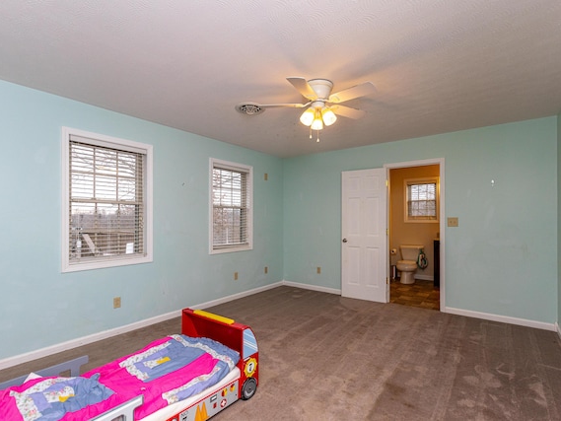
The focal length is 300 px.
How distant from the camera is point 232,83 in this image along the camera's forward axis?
8.77 ft

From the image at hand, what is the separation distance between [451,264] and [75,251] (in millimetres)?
4498

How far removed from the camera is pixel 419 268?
20.3 feet

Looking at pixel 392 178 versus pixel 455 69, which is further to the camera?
pixel 392 178

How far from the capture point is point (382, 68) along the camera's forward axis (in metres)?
2.35

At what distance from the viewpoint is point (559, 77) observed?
7.94 feet

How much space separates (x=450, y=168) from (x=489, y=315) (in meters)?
1.96

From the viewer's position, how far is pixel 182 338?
8.31ft

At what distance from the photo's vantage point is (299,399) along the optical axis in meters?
2.16

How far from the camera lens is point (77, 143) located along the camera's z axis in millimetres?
3243

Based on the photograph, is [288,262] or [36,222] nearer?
[36,222]

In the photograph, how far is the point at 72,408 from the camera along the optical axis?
1677 millimetres

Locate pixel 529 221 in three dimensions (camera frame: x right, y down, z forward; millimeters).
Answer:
(2975, 130, 3492)

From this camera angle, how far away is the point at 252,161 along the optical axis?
17.0 feet

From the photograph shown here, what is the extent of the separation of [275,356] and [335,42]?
265 centimetres

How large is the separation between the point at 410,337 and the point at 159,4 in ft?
11.8

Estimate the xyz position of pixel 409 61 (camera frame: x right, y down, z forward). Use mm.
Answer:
(970, -1115, 2236)

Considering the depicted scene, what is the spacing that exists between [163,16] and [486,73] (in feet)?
7.96

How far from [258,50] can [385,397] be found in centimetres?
265

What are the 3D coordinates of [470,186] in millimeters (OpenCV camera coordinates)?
(2514, -312, 3902)

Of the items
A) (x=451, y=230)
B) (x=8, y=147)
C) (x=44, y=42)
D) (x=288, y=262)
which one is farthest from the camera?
(x=288, y=262)

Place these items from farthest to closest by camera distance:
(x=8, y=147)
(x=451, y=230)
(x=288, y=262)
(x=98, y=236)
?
(x=288, y=262)
(x=451, y=230)
(x=98, y=236)
(x=8, y=147)

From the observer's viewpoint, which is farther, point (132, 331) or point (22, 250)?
point (132, 331)
